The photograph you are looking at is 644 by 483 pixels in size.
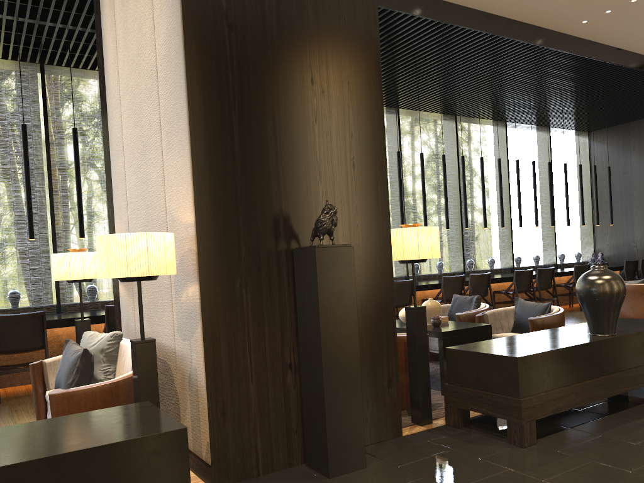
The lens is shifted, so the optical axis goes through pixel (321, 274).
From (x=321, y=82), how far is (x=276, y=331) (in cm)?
146

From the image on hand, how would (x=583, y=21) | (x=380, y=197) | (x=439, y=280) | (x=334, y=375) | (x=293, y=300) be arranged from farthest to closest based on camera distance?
(x=439, y=280)
(x=583, y=21)
(x=380, y=197)
(x=293, y=300)
(x=334, y=375)

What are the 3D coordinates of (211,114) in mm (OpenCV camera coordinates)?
(-570, -828, 2876)

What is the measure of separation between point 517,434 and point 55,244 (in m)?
6.32

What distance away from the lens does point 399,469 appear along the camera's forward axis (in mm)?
2954

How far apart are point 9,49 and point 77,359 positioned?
200 inches

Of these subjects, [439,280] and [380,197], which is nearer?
[380,197]

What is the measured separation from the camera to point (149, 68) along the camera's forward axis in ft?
11.3

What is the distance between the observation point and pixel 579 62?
8.44 metres

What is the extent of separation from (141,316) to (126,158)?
1727mm

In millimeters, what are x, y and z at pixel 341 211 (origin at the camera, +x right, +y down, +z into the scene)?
(117, -372, 3295)

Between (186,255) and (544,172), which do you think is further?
(544,172)

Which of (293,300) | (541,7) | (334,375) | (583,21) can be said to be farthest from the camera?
(583,21)

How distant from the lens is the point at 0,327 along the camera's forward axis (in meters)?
5.27

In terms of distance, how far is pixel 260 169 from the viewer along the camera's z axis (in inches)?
119

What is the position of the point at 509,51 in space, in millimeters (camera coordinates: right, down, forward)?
(2617, -3122, 7788)

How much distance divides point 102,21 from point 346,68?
2.36m

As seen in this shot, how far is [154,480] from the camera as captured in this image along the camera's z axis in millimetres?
2083

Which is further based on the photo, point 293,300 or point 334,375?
point 293,300

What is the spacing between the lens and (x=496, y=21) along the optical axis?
7.16m

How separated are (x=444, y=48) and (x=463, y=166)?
2547mm

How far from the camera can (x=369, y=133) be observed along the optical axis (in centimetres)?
341

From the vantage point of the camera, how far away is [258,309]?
9.83 ft
